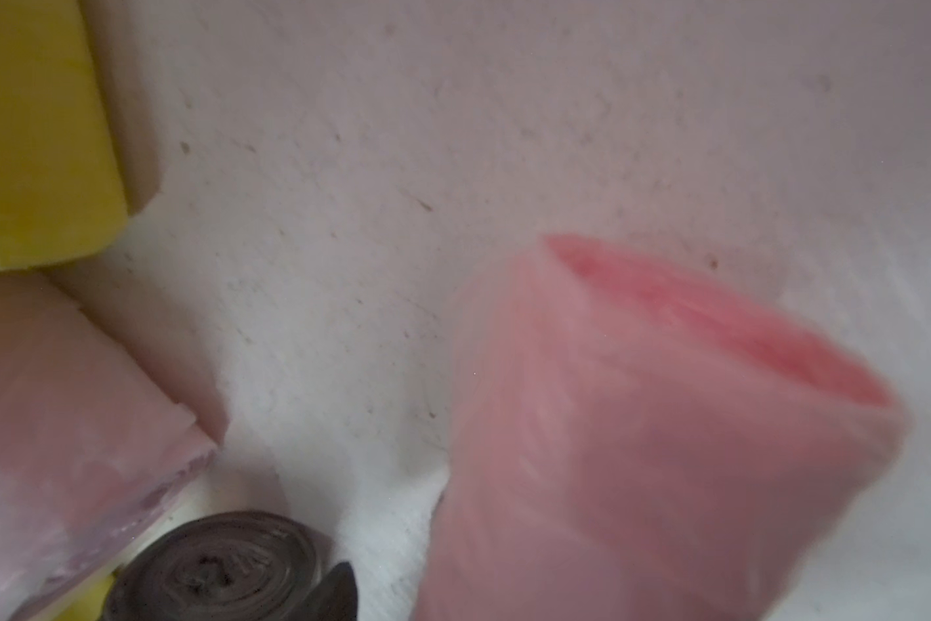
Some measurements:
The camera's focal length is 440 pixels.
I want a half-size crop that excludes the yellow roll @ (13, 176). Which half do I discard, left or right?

left

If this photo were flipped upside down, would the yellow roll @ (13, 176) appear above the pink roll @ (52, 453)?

no

